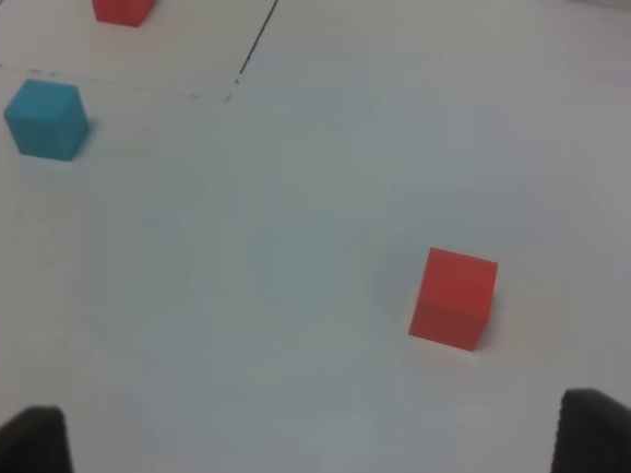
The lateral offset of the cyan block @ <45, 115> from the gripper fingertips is 163 millimetres left.
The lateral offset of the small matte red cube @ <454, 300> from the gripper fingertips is 104 millimetres right.
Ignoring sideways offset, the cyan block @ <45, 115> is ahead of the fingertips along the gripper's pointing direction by 395 millimetres.
